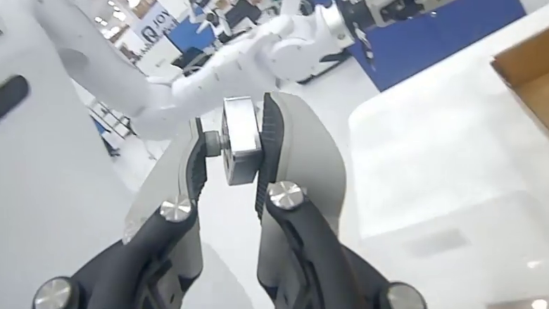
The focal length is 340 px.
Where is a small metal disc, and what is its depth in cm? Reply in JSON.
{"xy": [241, 143], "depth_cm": 12.0}
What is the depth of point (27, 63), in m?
0.309
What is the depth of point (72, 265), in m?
0.324
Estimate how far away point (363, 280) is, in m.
0.076
